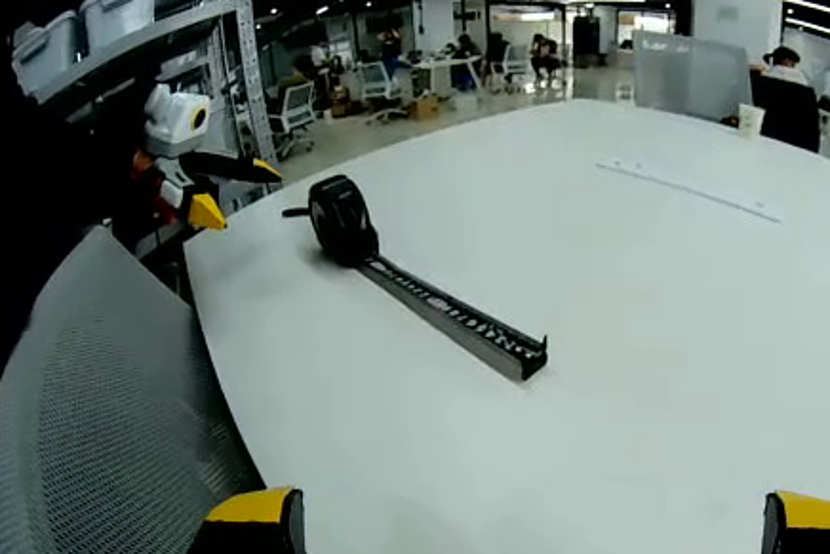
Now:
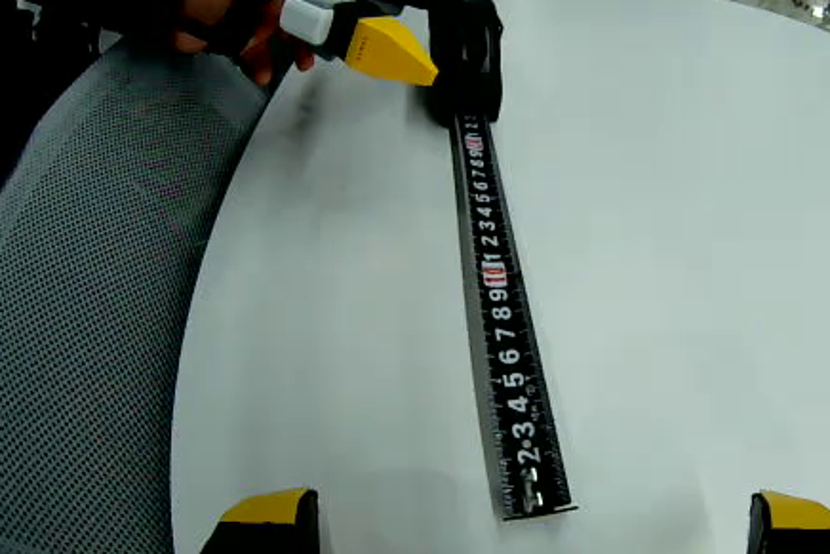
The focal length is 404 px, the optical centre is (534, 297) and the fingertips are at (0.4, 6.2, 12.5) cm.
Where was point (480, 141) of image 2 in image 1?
[386, 268]
